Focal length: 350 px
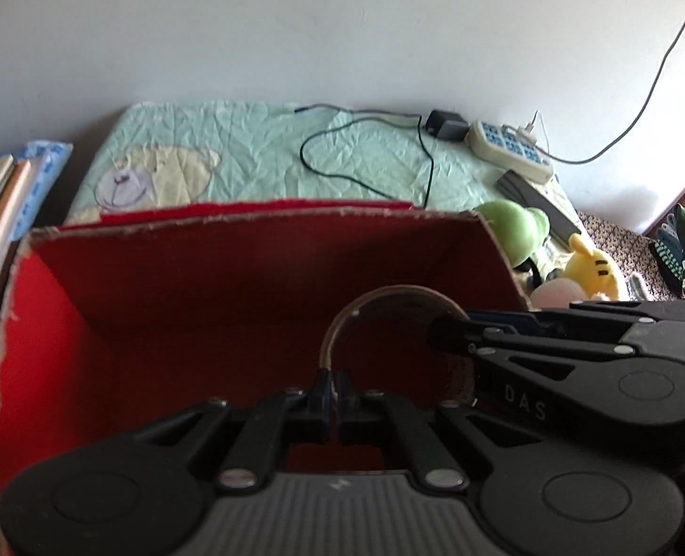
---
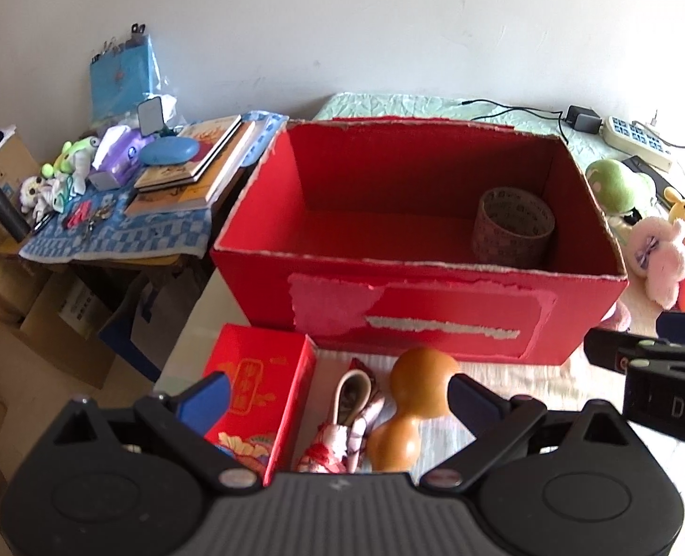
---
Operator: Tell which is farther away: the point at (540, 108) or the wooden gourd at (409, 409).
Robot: point at (540, 108)
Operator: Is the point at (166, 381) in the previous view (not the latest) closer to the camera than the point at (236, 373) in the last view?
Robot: Yes.
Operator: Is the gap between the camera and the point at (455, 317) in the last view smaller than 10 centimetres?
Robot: No.
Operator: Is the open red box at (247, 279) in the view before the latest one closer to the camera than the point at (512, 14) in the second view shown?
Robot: Yes.
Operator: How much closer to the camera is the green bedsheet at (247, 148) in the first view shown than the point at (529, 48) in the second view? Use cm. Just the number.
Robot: 8.0
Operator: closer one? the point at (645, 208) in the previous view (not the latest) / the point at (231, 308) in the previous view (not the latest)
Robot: point at (231, 308) in the previous view (not the latest)
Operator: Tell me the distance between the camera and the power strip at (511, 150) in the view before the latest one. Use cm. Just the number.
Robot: 51.3
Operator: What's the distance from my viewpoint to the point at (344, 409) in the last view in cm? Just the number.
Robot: 25.7
